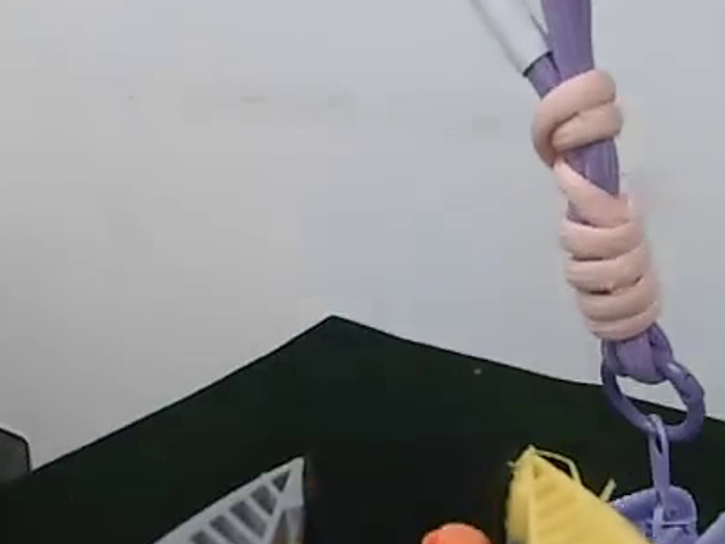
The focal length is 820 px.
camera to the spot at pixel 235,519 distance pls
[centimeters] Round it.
About 10 cm from the camera.

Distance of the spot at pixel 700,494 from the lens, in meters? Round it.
Close to 0.54 m.

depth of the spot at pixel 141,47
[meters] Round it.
It's roughly 1.00 m from the lens.

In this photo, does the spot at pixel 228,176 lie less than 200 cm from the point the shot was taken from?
Yes.

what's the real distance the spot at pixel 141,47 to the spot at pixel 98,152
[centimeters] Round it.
Roughly 17 cm in a straight line.

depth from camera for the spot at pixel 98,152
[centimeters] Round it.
The spot at pixel 98,152 sits about 110 cm away.

